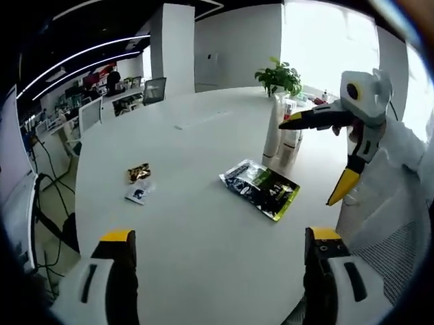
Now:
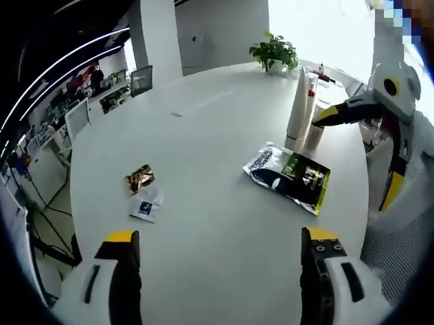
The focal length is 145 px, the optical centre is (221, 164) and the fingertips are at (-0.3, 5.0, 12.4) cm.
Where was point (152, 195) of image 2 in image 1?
[146, 185]
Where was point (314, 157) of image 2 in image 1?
[286, 174]
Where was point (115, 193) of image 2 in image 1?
[116, 180]
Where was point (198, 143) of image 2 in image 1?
[190, 153]
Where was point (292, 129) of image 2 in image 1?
[268, 148]
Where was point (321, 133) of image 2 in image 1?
[295, 153]
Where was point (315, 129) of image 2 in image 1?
[287, 149]
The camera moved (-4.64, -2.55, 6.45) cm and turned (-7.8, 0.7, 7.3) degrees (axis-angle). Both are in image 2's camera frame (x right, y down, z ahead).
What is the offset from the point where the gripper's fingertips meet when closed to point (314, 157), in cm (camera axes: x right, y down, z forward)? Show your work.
Match in image 1: (286, 174)
Lens distortion: too large to triangulate
Depth by eye ≈ 27.9 cm
Right of the camera ≈ 20.9 cm
Down from the camera ≈ -1.6 cm
From the fingertips = (right, down, depth) - fingertips = (20.9, -1.6, 27.9) - (-0.3, 5.0, 12.4) = (21.2, -6.6, 15.5) cm
Would closing now pinch that exact spot? no
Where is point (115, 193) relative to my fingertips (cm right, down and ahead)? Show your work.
Match in image 1: (116, 180)
Lens distortion: too large to triangulate
Depth by eye ≈ 24.9 cm
Right of the camera ≈ -23.2 cm
Down from the camera ≈ 6.2 cm
From the fingertips = (right, down, depth) - fingertips = (-23.2, 6.2, 24.9) - (-0.3, 5.0, 12.4) = (-22.9, 1.2, 12.5) cm
Would closing now pinch that exact spot? no
